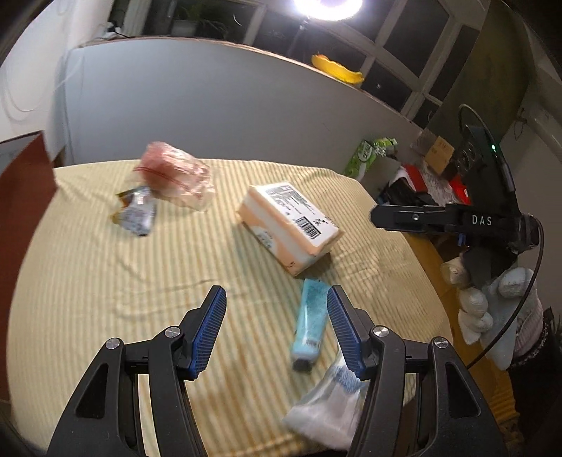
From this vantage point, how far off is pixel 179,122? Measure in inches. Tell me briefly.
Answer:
The estimated depth of pixel 179,122 from the camera is 22 inches.
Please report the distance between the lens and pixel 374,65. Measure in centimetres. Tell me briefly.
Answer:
Pixel 374,65 has a depth from the camera of 117 centimetres.
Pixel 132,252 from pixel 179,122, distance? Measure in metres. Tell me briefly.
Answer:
The straight-line distance between pixel 132,252 and pixel 179,122 is 0.53 metres.
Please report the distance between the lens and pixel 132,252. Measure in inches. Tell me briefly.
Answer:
Pixel 132,252 has a depth from the camera of 8 inches.
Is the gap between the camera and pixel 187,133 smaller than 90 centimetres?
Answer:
Yes.
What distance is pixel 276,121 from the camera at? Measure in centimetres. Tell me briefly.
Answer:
The distance from the camera to pixel 276,121 is 66 centimetres.
